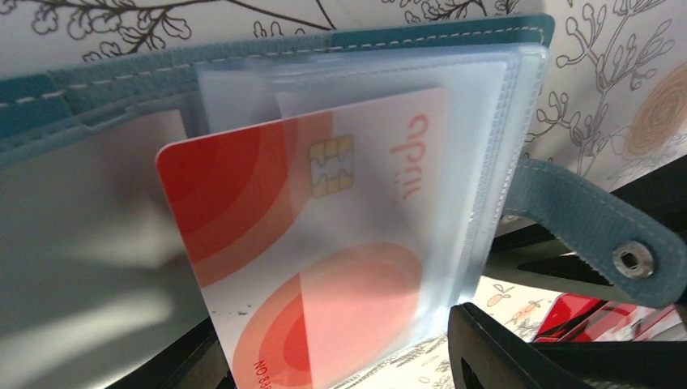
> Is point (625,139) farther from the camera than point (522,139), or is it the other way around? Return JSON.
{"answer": "point (625,139)"}
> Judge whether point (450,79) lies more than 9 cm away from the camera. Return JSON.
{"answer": false}
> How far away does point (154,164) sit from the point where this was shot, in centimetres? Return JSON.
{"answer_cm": 6.7}
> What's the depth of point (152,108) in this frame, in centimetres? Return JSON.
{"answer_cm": 6.2}
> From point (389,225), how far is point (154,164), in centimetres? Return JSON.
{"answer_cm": 5.0}
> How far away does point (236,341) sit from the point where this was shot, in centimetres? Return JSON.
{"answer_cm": 7.3}
